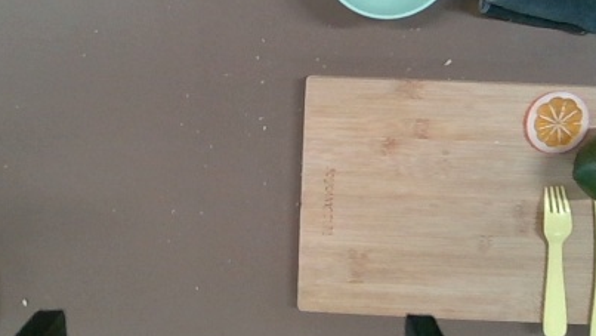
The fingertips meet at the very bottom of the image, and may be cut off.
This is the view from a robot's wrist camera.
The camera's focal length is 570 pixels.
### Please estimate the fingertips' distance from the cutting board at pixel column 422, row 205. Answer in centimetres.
~41.4 cm

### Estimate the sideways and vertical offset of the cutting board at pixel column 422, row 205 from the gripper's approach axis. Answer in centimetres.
right: 15.2 cm, down: 6.7 cm

